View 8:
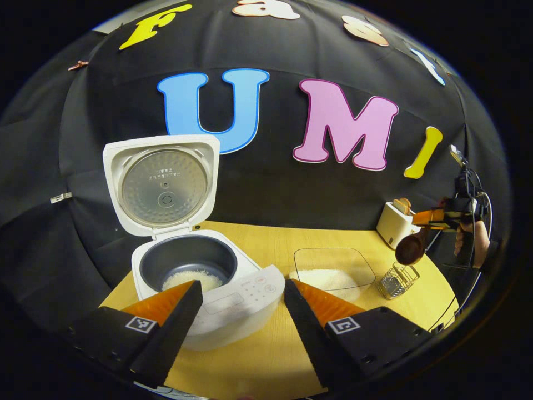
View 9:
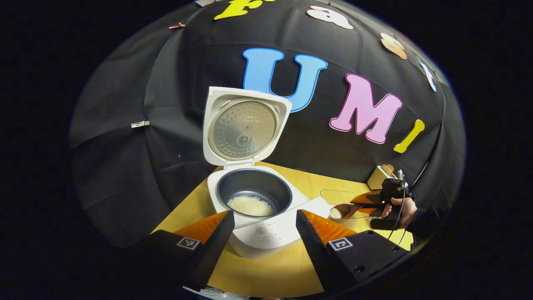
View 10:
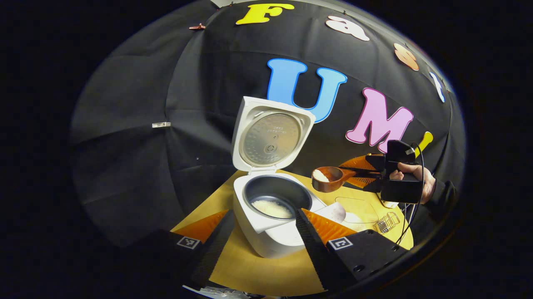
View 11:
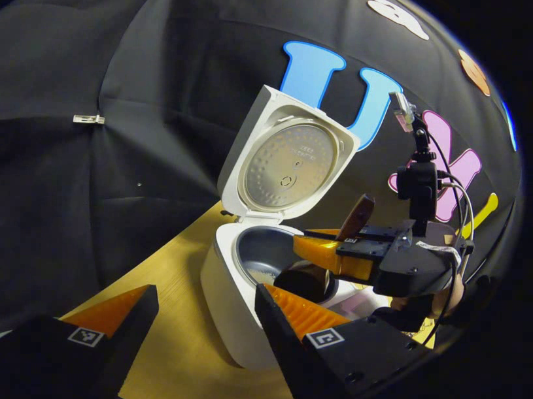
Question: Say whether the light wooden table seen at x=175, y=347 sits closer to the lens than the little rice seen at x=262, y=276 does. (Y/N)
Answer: Y

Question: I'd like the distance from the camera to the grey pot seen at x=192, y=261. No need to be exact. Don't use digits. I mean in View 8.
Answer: Forty centimetres

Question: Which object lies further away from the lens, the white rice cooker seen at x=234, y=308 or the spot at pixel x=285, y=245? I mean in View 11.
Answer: The spot at pixel x=285, y=245

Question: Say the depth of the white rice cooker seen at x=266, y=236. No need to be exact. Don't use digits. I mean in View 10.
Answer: Nineteen centimetres

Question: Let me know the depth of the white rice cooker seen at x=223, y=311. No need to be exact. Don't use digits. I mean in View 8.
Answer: Seventeen centimetres

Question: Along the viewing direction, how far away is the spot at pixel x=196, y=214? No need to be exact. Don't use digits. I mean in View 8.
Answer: Forty-one centimetres

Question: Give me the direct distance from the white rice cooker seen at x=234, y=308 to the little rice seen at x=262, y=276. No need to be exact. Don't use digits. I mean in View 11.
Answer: Nineteen centimetres

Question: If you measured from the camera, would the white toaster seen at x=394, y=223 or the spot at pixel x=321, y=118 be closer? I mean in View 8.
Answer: The spot at pixel x=321, y=118

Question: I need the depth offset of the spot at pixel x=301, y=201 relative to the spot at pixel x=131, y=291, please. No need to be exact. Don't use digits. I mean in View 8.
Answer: Thirty-three centimetres

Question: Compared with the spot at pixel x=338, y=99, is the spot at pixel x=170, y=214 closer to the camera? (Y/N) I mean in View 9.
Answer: Y

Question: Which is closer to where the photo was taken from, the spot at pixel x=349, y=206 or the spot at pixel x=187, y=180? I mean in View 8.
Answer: The spot at pixel x=187, y=180

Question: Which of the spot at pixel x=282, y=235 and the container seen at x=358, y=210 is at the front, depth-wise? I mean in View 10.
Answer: The spot at pixel x=282, y=235

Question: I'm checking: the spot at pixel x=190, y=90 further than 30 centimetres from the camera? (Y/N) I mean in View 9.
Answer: Y

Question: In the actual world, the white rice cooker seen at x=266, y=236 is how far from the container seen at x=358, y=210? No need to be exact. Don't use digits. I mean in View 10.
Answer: Fifty-seven centimetres

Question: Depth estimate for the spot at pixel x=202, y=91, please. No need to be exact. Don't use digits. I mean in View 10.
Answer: Fifty-six centimetres

